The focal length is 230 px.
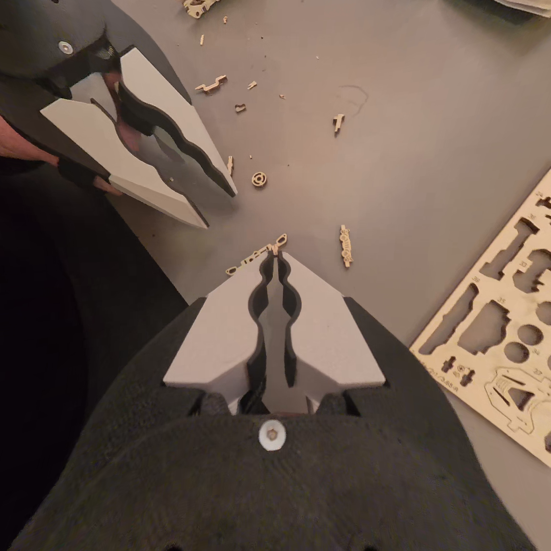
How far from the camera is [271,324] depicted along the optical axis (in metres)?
0.17

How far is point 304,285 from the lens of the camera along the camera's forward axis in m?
0.10

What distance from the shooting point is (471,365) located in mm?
141

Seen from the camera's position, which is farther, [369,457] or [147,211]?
[147,211]

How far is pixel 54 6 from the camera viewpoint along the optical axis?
0.12 m

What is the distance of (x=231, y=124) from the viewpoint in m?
0.21

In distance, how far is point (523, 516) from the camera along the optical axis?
0.13 m

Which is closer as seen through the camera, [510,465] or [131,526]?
[131,526]

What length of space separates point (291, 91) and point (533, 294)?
0.782 feet

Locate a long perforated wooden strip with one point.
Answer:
(238, 268)

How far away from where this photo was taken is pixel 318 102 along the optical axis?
0.20m

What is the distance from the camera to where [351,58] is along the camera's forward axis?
20.2 cm

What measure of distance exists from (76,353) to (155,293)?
90 millimetres

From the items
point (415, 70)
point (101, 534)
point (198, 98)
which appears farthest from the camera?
point (198, 98)

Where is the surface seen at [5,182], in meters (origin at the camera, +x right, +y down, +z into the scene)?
(-0.297, -0.102, 0.254)

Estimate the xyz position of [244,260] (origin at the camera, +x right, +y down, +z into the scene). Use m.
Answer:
(-0.025, -0.012, 0.186)

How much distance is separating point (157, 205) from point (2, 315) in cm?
14.1

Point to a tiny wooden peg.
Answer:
(275, 249)

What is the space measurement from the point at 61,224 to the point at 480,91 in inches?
15.20
